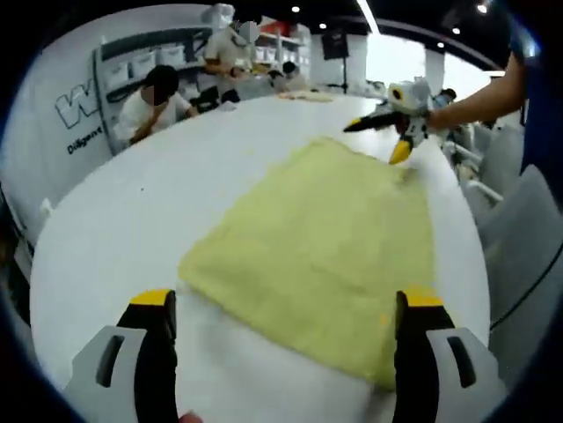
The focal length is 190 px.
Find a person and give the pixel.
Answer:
[153,97]

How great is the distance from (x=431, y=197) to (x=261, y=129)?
417 mm

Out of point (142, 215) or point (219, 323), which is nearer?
point (219, 323)

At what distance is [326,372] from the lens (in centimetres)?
7.9

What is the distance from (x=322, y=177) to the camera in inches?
9.65

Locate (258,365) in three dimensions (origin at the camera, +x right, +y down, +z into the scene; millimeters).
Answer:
(-17, 91, 85)

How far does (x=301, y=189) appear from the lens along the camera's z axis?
223 mm

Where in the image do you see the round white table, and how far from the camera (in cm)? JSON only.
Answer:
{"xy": [132, 220], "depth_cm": 19.5}

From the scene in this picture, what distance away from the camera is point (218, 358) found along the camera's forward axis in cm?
8.6

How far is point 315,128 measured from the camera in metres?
0.455

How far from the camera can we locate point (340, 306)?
11.2 cm

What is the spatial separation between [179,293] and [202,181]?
182 mm

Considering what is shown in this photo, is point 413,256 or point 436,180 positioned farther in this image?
point 436,180

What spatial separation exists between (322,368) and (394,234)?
13.5 centimetres

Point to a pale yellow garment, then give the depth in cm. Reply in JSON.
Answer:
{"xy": [325, 242], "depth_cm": 15.8}

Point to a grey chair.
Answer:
(519, 202)

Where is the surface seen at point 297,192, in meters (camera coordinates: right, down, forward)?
(0.014, -0.025, 0.220)

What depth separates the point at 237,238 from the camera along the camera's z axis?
0.167 meters

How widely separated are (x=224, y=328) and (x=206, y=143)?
17.04 inches

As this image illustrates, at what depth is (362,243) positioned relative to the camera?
154mm
